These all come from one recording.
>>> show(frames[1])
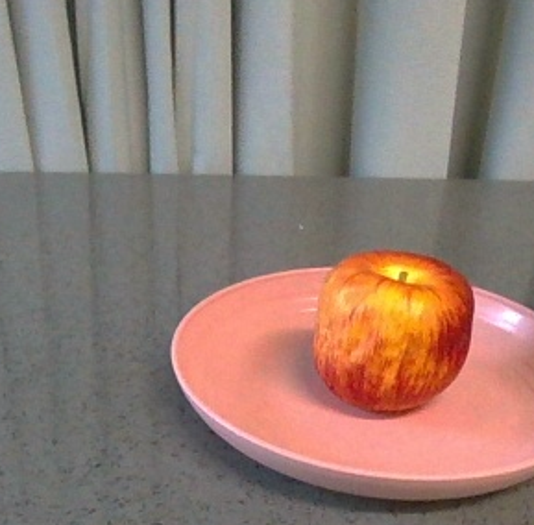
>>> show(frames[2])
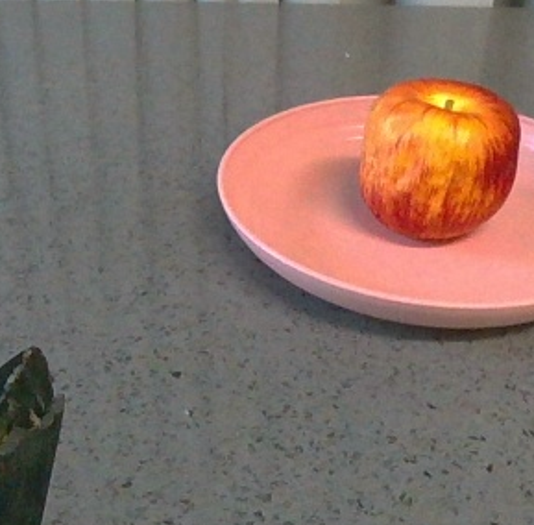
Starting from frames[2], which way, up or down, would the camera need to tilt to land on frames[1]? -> Up.
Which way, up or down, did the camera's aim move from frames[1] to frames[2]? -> Down.
